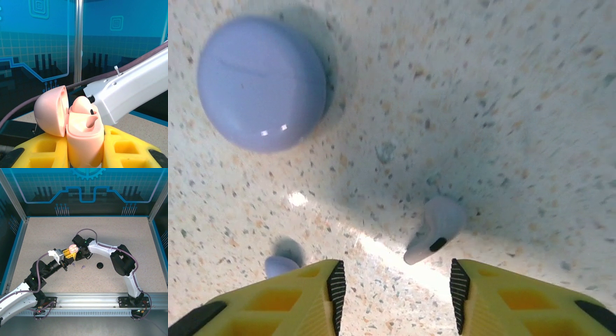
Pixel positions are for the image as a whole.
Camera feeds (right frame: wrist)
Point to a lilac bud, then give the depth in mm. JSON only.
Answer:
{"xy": [437, 227], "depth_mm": 107}

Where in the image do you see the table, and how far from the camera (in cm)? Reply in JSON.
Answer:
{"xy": [519, 105], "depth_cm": 9.7}

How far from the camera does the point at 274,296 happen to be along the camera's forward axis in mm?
70

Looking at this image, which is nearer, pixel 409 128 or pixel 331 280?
pixel 331 280

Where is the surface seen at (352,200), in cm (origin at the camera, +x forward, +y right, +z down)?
(11.7, -1.7, 1.3)

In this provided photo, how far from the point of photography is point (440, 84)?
3.98 inches

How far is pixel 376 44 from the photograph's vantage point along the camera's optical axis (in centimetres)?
10.3

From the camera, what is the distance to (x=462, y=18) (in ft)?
0.31

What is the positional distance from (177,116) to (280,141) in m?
0.07

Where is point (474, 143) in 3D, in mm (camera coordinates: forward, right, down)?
(102, 30, -10)

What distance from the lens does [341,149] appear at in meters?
0.11

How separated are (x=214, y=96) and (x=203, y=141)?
0.04 metres

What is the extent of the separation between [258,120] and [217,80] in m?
0.02

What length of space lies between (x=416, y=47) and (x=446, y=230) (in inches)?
2.75

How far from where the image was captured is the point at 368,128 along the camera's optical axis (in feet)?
0.36

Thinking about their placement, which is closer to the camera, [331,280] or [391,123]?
[331,280]

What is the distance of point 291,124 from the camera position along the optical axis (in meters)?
0.10

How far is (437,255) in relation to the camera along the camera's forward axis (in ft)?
0.37
